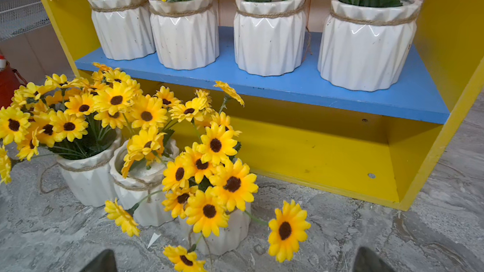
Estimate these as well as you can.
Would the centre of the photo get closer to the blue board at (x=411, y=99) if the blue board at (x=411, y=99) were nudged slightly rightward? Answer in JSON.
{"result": "no"}
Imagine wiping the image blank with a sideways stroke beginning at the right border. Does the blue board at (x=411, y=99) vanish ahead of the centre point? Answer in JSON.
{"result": "yes"}
